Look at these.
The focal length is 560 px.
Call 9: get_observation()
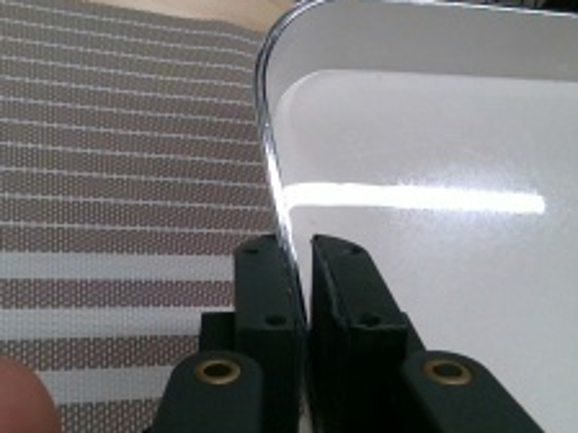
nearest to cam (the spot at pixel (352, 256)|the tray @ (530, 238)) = spot at pixel (352, 256)
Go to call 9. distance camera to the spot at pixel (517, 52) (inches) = 7.5
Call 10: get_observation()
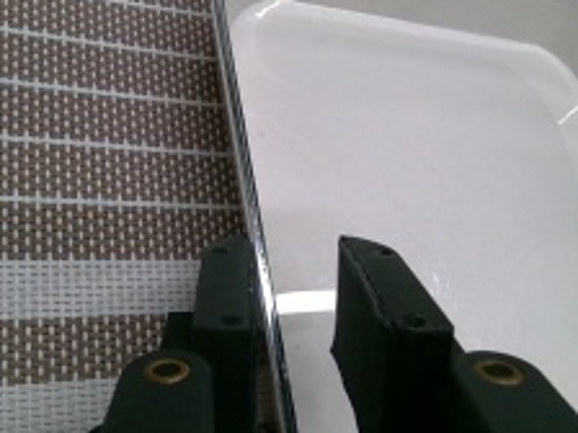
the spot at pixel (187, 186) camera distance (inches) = 4.8
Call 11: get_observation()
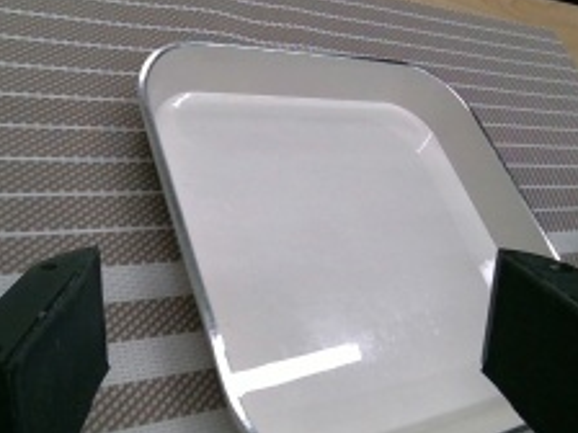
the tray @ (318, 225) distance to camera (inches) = 8.1
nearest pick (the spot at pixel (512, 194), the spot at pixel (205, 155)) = spot at pixel (205, 155)
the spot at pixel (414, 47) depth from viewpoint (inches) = 12.1
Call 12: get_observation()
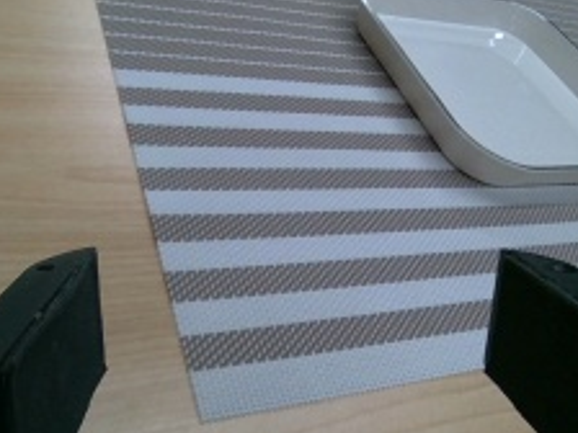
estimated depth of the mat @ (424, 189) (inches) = 9.8
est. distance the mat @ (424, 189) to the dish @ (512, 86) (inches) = 5.7
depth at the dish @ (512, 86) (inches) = 13.9
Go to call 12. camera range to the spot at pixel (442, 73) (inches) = 13.0
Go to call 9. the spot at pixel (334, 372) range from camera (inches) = 3.0
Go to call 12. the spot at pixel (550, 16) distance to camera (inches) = 18.0
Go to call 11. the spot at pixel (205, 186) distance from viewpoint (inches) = 7.5
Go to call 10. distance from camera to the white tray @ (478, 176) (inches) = 6.7
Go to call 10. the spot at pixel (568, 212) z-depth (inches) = 7.3
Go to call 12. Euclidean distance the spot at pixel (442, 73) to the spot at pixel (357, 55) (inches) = 2.2
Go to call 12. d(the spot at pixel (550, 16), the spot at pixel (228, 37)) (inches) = 11.9
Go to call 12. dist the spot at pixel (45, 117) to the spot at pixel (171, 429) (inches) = 4.8
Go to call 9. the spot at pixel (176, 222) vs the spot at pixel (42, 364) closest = spot at pixel (42, 364)
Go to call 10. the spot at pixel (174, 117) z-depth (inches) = 5.0
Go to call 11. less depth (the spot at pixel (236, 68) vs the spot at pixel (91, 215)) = spot at pixel (91, 215)
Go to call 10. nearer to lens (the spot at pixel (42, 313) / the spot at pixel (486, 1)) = spot at pixel (42, 313)
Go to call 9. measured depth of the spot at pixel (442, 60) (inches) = 7.3
